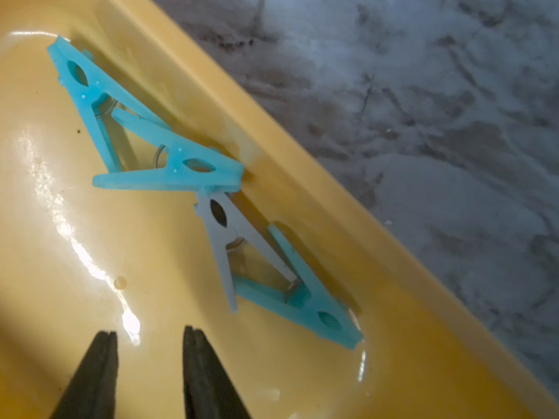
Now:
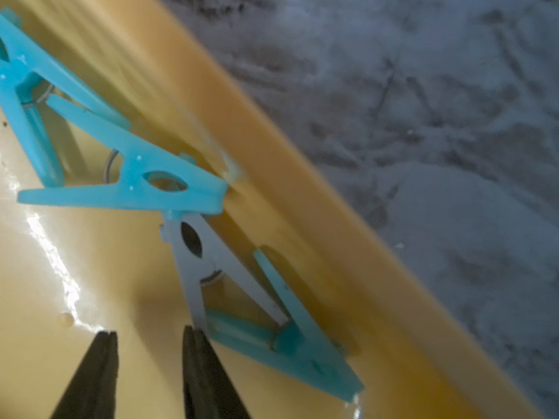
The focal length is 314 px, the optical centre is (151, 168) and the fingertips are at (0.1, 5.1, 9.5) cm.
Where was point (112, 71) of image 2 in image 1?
[159, 91]
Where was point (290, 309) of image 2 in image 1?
[299, 271]
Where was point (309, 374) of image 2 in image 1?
[315, 324]
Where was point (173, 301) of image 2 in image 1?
[205, 264]
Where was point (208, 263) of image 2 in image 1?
[232, 232]
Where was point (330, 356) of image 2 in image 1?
[333, 309]
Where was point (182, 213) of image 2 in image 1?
[212, 189]
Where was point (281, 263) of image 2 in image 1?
[290, 235]
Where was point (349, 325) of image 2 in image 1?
[349, 286]
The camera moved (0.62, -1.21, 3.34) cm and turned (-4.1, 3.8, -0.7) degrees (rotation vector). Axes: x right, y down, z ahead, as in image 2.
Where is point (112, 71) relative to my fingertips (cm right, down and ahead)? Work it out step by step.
Match in image 1: (159, 91)
Lens distortion: small
With the camera's turn undone = (159, 91) rotated by (4.1, -3.8, 0.7) degrees = (139, 67)
Parallax in x = 139 - 112 = 27 px
Pixels from centre = 139 - 151 = -12 px
Depth = (focal length * move right - pixels from centre * move ahead) / parallax = (314 * 0.62 - (-12) * 3.34) / 27 = (194.68 - (-40.08)) / 27 = 234.76 / 27 = 8.7 cm
Right of the camera ~ -1.1 cm
Down from the camera ~ -2.5 cm
From the fingertips = (right, down, depth) - fingertips = (-1.1, -2.5, 8.7) - (0.1, 5.1, 9.5) = (-1.2, -7.6, -0.8) cm
Would closing now pinch that exact spot? no
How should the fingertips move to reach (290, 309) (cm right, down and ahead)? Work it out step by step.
Match in image 1: (299, 271)
Lens distortion: small
With the camera's turn undone = (299, 271) rotated by (4.1, -3.8, 0.7) degrees = (271, 246)
Parallax in y = 246 - 309 = -63 px
Pixels from centre = 246 - 168 = 78 px
Depth = (focal length * move down - pixels from centre * move ahead) / parallax = (314 * (-1.21) - 78 * 3.34) / (-63) = (-379.94 - 260.52) / (-63) = -640.46 / (-63) = 10.2 cm
Right of the camera ~ 4.5 cm
Down from the camera ~ 4.3 cm
From the fingertips = (right, down, depth) - fingertips = (4.5, 4.3, 10.2) - (0.1, 5.1, 9.5) = (4.4, -0.8, 0.7) cm
Would closing now pinch that exact spot? maybe
